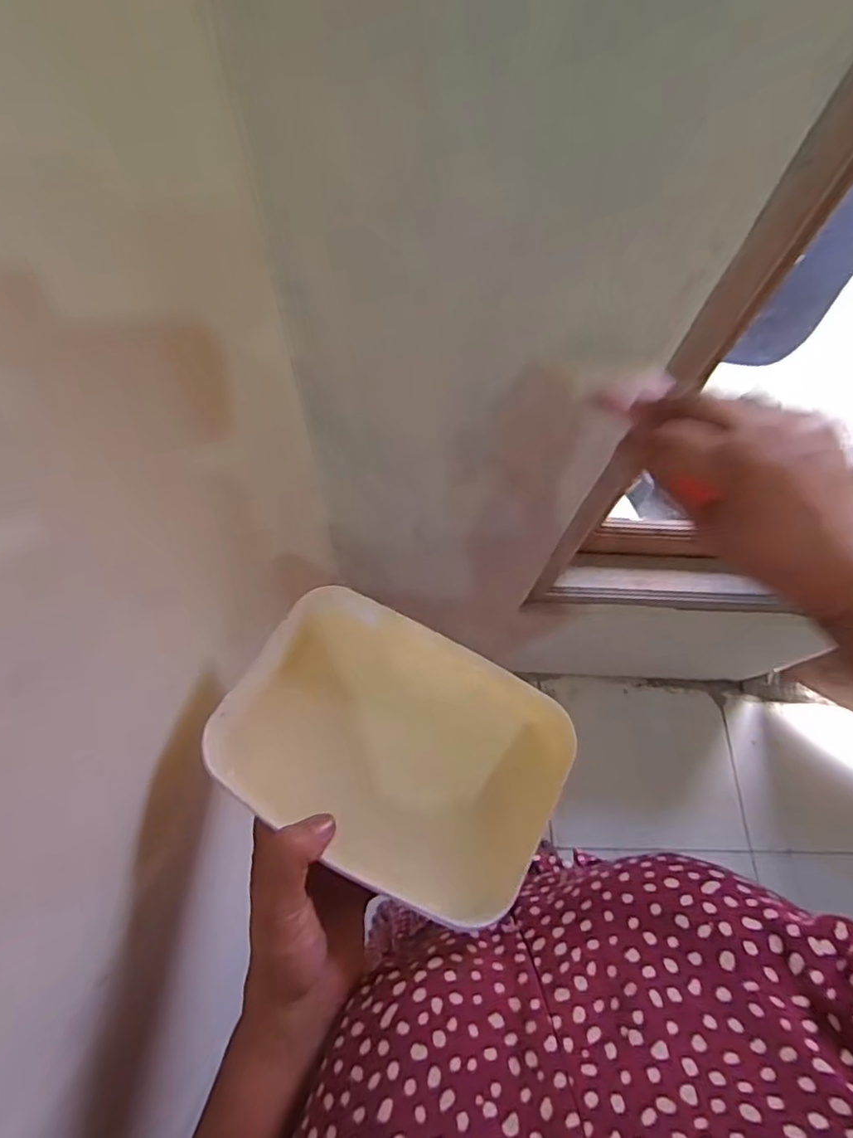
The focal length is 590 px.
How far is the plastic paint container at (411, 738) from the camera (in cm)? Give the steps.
Endpoints: (224, 697), (531, 863)
Actual span ≈ 22.1 cm
Span in the image = √((531 − 224)² + (863 − 697)²) = 349 px
Depth = focal length × actual span ÷ span in the image = 590 × 22.1 ÷ 349 = 37.4 cm
